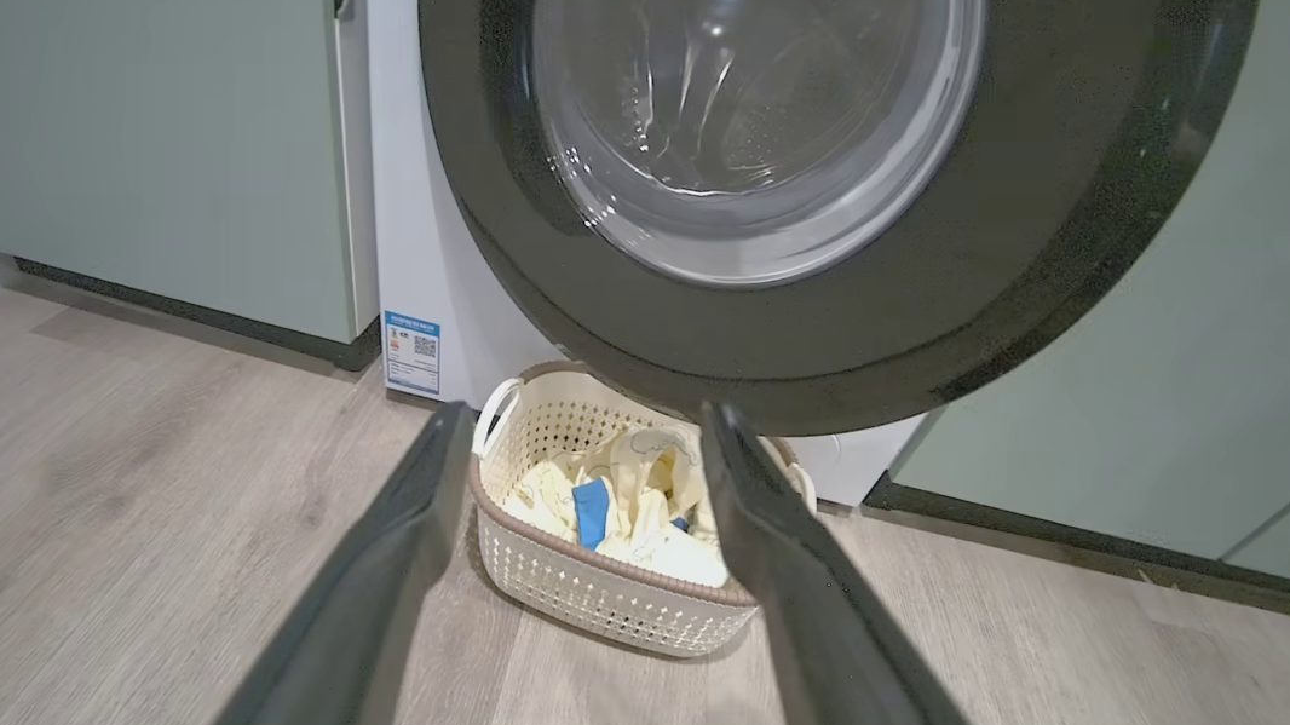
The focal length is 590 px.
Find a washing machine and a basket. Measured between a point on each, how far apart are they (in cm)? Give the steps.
Washing machine: pixel (792, 143), depth ≈ 49.7 cm
Basket: pixel (668, 615), depth ≈ 49.2 cm
Difference across the image ≈ 41.2 cm
Depth difference = 49.7 - 49.2 = 0.5 cm
Straight-line distance = sqrt(difference across the image^2 + depth difference^2) = sqrt(41.2^2 + 0.5^2) = 41.2 cm
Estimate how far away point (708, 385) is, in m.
0.459
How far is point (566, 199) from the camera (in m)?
0.533
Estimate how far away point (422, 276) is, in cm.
64.1
